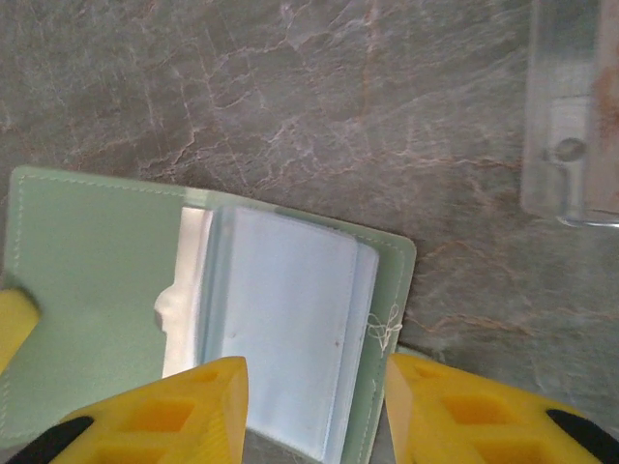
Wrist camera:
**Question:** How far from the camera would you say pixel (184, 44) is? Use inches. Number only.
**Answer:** 6.4

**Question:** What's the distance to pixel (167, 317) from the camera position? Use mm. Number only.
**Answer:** 168

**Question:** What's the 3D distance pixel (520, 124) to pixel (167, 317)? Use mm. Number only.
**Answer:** 156

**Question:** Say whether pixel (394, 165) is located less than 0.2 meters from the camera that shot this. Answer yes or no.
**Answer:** yes

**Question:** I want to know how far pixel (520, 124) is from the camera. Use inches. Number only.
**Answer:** 4.6

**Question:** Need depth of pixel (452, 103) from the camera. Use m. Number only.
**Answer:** 0.123

